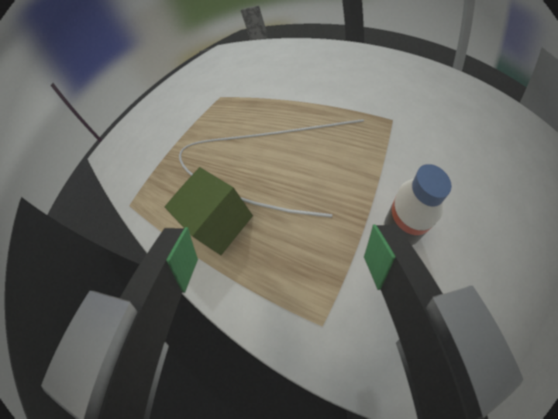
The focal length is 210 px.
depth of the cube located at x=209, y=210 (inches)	7.6
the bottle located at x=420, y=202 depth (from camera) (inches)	5.1
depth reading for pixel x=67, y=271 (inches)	14.2
